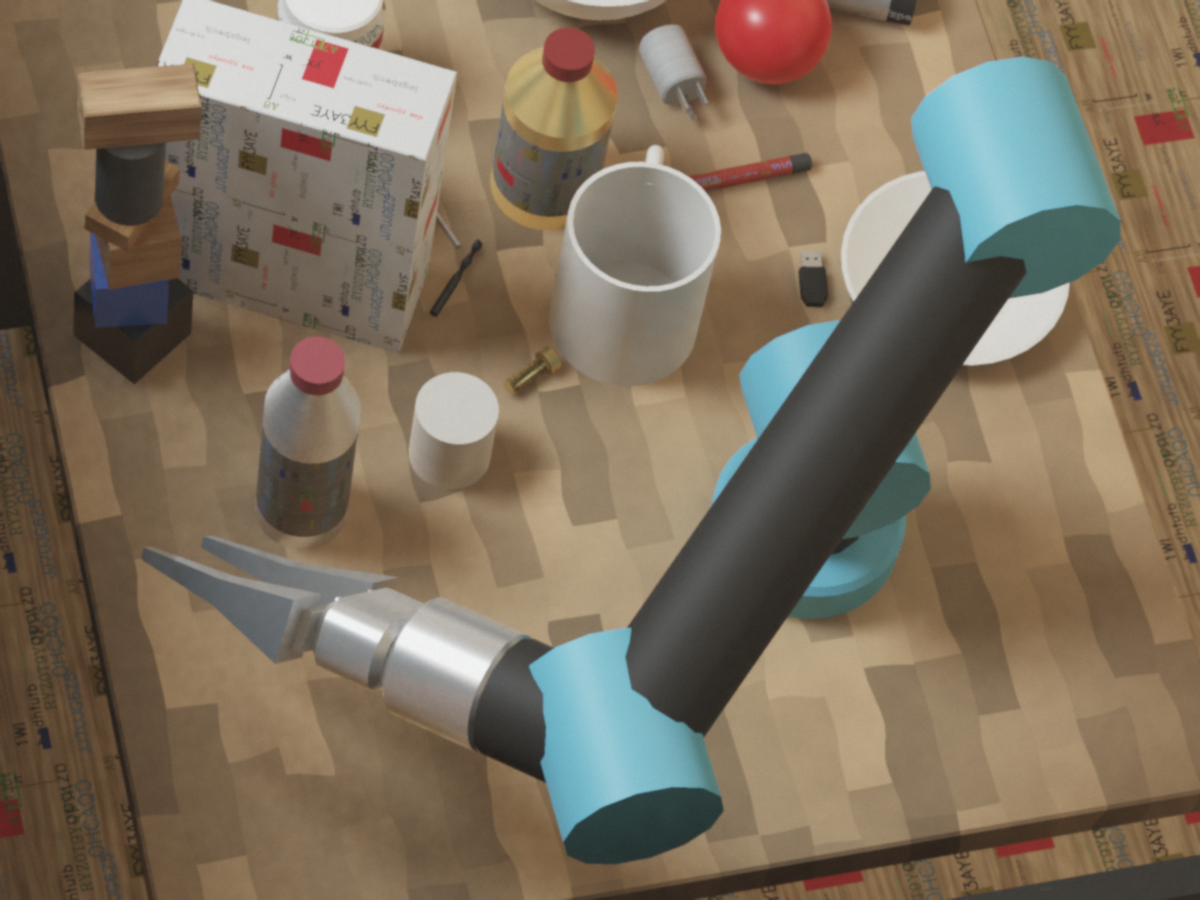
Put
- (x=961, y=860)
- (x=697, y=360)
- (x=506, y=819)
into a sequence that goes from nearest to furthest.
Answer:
(x=506, y=819), (x=697, y=360), (x=961, y=860)

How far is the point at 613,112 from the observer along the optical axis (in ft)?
8.677

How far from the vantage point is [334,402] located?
247.2 cm

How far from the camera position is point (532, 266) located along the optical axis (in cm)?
270.1

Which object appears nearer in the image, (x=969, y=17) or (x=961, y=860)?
(x=969, y=17)

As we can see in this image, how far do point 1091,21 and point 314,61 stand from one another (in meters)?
1.379

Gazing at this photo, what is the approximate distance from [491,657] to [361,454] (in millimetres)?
323

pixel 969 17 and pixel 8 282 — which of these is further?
pixel 8 282

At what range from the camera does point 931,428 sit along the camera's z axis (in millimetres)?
2674

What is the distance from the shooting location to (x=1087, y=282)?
3.620 metres

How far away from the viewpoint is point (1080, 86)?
146.39 inches

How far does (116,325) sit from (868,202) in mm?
470

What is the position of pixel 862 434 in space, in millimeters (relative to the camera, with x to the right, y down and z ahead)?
(135, -8, 2297)

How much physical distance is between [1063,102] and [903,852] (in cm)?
47.2

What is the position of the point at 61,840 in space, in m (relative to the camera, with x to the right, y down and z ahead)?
(-0.393, 0.285, 3.270)

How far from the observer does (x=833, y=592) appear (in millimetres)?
2573

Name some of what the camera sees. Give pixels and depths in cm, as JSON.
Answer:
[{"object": "cylinder", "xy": [130, 182], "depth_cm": 247.1}, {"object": "bottle", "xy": [552, 129], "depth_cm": 262.8}]

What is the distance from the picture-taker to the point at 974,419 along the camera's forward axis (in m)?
2.681
